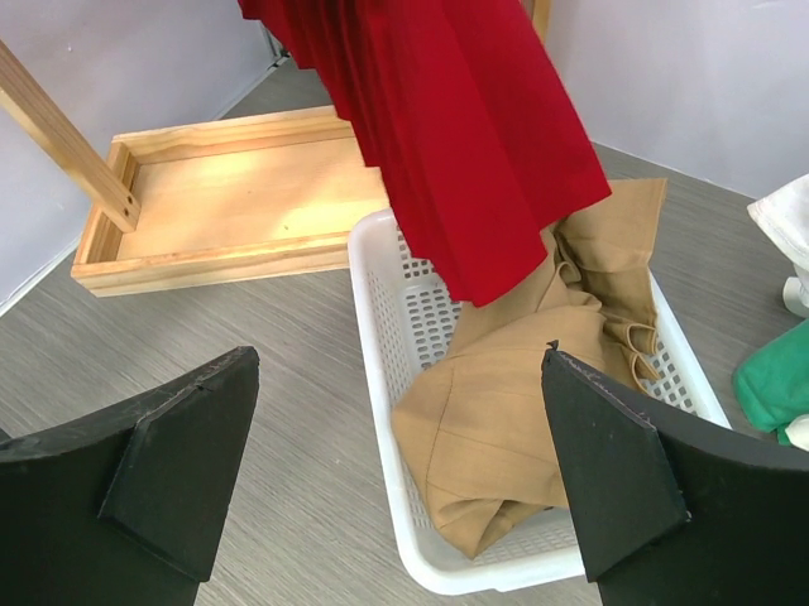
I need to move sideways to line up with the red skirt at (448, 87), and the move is 2.4 cm to the right.
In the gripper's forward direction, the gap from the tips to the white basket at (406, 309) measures 27.2 cm.
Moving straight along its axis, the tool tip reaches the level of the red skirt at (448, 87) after 17.8 cm.
